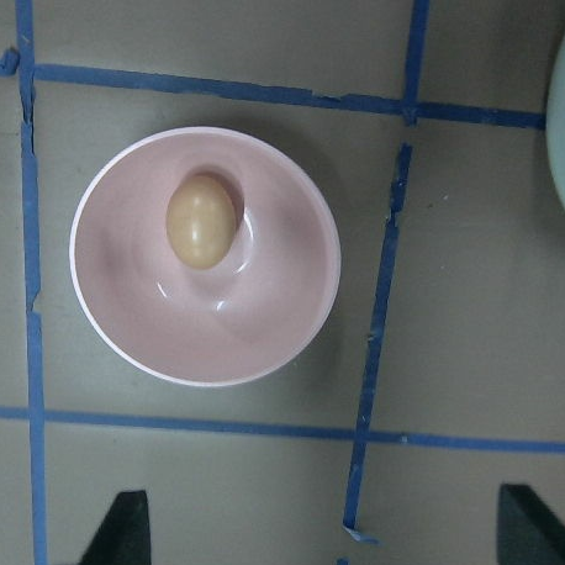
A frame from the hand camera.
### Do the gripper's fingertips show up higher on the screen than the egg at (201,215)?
nope

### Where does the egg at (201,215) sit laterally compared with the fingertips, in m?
left 0.057

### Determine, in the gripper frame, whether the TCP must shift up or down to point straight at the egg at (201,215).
up

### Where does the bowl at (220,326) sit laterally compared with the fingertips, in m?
left 0.050

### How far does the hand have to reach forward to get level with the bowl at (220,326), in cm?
21.5

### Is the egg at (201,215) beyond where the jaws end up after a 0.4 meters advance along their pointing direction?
nope

